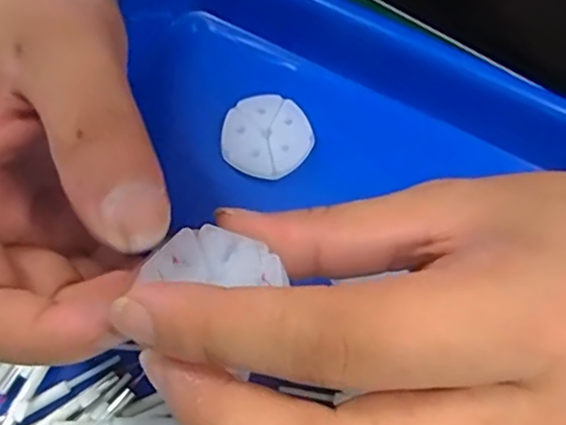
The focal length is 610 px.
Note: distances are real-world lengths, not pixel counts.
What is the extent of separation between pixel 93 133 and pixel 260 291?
0.056 m

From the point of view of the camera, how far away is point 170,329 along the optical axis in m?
0.127

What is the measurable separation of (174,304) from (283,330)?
0.026 m

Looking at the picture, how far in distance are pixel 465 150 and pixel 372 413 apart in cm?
19.3

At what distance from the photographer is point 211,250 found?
160 mm

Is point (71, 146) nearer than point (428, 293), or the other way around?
point (428, 293)

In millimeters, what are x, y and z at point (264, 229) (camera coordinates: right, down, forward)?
(-5, 5, 165)

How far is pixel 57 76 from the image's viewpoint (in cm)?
15.0

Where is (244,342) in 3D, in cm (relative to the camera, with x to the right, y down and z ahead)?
(-0.8, 2.6, 12.0)

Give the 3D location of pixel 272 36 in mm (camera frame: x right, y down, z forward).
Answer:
(-6, -85, 315)

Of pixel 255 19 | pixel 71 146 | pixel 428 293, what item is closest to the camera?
pixel 428 293

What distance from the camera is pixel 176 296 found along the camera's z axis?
12.9 centimetres

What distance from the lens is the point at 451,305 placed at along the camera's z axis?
116 mm

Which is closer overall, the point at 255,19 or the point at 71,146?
the point at 71,146

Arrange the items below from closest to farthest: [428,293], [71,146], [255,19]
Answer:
[428,293] < [71,146] < [255,19]

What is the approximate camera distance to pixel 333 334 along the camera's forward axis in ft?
0.370

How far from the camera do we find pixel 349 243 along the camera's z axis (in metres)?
0.161

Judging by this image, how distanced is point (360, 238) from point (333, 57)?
17.6 cm

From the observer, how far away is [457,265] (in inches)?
5.02

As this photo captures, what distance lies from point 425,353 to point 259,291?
3.6cm

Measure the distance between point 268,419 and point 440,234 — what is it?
6.7cm

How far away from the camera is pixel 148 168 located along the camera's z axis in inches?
5.86
